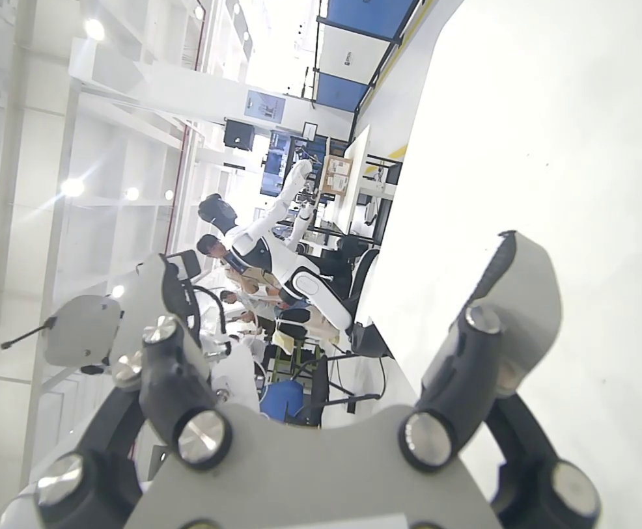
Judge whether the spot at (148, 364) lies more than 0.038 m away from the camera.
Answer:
yes
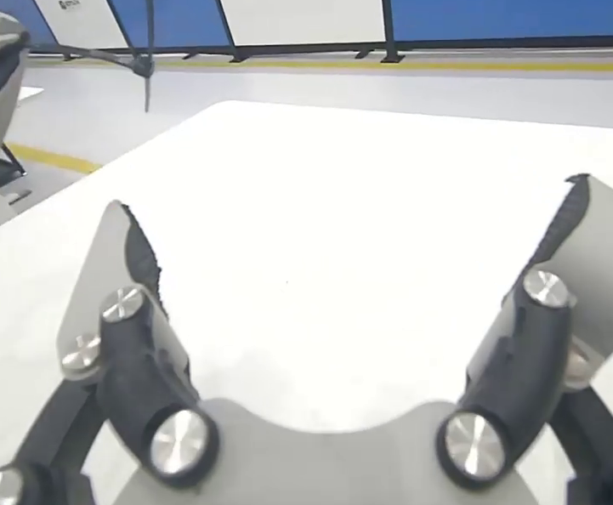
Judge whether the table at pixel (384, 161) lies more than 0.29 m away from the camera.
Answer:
yes
